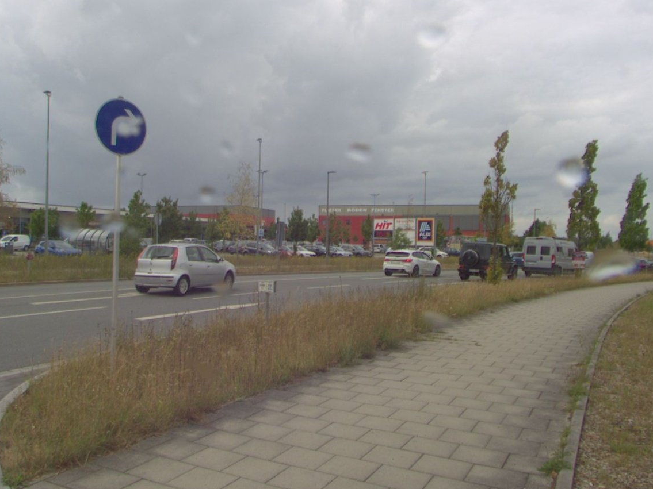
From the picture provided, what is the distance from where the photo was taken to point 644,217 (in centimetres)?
3976

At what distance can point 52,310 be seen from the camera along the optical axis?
458 inches

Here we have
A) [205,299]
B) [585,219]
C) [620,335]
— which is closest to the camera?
[620,335]

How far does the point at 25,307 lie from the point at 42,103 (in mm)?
8051

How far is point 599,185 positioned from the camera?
31.2m

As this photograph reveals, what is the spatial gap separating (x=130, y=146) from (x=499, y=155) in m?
17.4

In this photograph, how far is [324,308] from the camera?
477 inches

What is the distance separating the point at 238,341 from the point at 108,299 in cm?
675

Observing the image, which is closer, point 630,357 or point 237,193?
point 630,357

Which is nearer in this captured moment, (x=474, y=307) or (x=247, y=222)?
(x=474, y=307)

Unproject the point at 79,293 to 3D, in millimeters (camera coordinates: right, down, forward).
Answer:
(-7030, 1356, 15416)

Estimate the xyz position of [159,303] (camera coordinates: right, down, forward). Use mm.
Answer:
(-4248, 1437, 13891)

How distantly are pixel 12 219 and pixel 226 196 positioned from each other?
53.3 feet

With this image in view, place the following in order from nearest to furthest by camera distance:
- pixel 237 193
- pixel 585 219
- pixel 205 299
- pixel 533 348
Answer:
pixel 533 348
pixel 205 299
pixel 585 219
pixel 237 193

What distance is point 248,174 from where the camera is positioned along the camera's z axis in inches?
1589

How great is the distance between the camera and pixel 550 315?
1408 centimetres

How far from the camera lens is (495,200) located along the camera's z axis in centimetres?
2117

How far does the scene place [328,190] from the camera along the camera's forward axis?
4503 centimetres

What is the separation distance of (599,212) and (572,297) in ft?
39.8

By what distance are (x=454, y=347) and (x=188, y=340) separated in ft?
13.2

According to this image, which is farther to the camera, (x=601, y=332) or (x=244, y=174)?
(x=244, y=174)

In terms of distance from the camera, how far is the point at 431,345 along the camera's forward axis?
9031 millimetres

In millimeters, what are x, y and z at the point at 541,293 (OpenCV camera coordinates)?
(7307, 1630, 20417)
